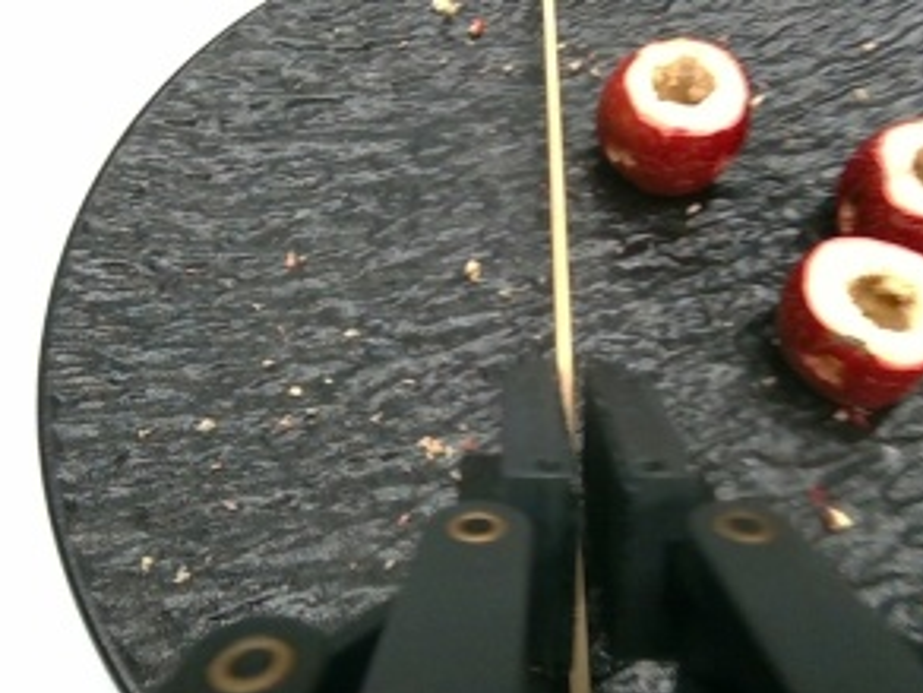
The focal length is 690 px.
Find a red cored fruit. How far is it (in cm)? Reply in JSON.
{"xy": [674, 109], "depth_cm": 13.4}
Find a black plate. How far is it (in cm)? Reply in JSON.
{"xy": [254, 378], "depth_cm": 11.7}
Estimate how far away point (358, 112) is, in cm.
14.6
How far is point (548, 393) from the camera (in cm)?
9.5
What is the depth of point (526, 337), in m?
0.130
